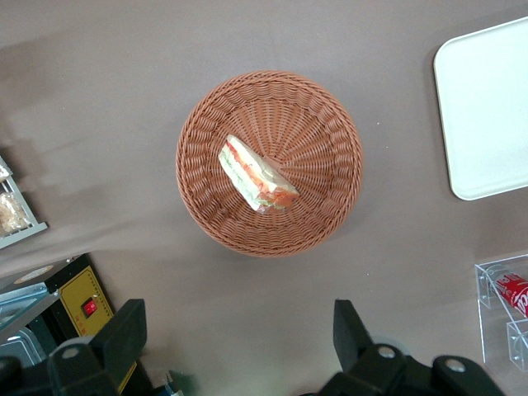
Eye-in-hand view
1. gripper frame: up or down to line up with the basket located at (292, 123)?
The gripper should go up.
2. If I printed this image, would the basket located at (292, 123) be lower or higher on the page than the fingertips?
In the image, the basket located at (292, 123) appears higher than the fingertips.
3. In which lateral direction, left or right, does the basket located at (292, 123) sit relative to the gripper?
Right, that's it.
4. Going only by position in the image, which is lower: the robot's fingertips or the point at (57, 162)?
The robot's fingertips are lower in the image.
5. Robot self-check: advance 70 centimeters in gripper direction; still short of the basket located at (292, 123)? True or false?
false
